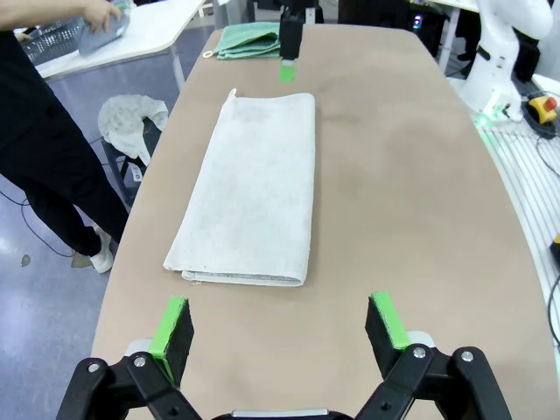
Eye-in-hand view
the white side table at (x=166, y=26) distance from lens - 35.8 inches
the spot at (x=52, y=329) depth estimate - 46.9 inches
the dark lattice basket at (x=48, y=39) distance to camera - 34.2 inches
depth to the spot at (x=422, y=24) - 81.1 inches
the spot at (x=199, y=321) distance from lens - 13.5 inches
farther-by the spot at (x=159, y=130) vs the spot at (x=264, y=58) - 26.9 inches
